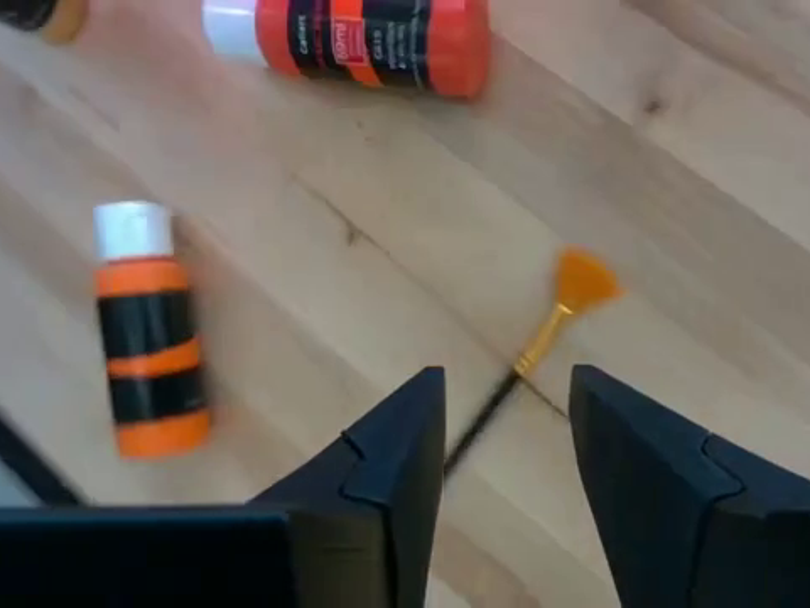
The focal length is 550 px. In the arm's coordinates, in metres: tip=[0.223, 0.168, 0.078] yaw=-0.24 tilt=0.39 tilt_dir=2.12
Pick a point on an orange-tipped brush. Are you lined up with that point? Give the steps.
Orange-tipped brush: pixel (589, 286)
Going straight down, the gripper lands at: (569, 332)
Gap right in the image ≈ 0.006 m
Gap up in the image ≈ 0.016 m
Image right, in the arm's axes = (cos(yaw), sin(yaw)) = (cos(-0.24), sin(-0.24)) = (0.971, -0.238)
Image up, in the arm's axes = (-sin(yaw), cos(yaw)) = (0.238, 0.971)
Move = gap right · image right + gap up · image up = 0.006 · (0.971, -0.238) + 0.016 · (0.238, 0.971) = (0.010, 0.014) m
New position = tip + move = (0.223, 0.168) + (0.010, 0.014) = (0.233, 0.182) m
Length of the move = √(0.010² + 0.014²) = 0.017 m
Lined up (within 0.02 m)? 0.017 < 0.02, so yes
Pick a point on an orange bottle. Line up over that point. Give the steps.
Orange bottle: pixel (142, 281)
Going straight down, the gripper lands at: (569, 332)
Gap right in the image ≈ -0.158 m
Gap up in the image ≈ 0.017 m
Image right, in the arm's axes = (cos(yaw), sin(yaw)) = (cos(-0.24), sin(-0.24)) = (0.971, -0.238)
Image up, in the arm's axes = (-sin(yaw), cos(yaw)) = (0.238, 0.971)
Move = gap right · image right + gap up · image up = -0.158 · (0.971, -0.238) + 0.017 · (0.238, 0.971) = (-0.149, 0.054) m
New position = tip + move = (0.223, 0.168) + (-0.149, 0.054) = (0.074, 0.222) m
Length of the move = √((-0.149)² + 0.054²) = 0.158 m
Lined up before moving (within 0.02 m)? 0.158 ≥ 0.02, so no
